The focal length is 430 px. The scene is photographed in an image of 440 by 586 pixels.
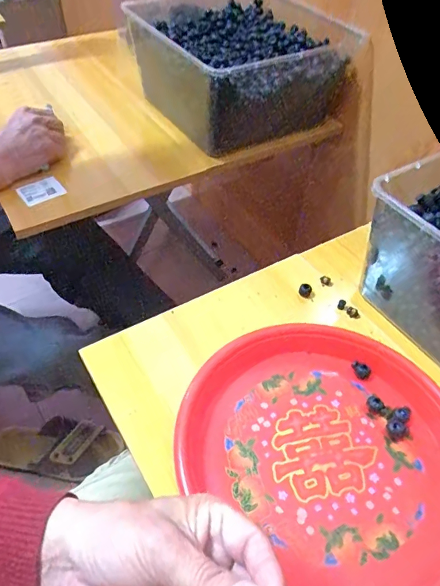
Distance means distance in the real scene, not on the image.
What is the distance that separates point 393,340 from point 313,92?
47.0 centimetres

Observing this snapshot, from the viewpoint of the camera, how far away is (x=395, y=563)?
0.335 m

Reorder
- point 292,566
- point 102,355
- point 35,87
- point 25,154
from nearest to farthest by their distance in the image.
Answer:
1. point 292,566
2. point 102,355
3. point 25,154
4. point 35,87

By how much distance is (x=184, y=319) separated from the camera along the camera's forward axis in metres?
0.496

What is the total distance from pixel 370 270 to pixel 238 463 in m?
0.258

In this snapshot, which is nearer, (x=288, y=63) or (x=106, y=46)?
(x=288, y=63)

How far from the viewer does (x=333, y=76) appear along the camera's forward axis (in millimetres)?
748

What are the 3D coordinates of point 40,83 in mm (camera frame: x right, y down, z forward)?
(-420, -486, 1002)

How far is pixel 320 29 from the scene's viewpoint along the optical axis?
0.839 metres

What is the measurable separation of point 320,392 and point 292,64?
19.65 inches

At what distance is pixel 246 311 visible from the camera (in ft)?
1.697

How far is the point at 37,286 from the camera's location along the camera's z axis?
864 millimetres

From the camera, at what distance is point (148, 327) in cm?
48.0

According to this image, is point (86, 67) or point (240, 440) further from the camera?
point (86, 67)

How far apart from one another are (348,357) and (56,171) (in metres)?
0.533

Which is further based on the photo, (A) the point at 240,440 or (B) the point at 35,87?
(B) the point at 35,87

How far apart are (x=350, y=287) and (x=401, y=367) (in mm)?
127

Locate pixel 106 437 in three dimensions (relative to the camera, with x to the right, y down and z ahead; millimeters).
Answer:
(-236, 301, 878)

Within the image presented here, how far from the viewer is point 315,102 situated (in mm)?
772

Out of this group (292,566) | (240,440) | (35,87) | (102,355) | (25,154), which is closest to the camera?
(292,566)

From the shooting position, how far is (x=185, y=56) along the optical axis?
0.668 meters

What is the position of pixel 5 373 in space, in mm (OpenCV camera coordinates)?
(-327, 123, 640)

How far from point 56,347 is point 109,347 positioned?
24.0cm
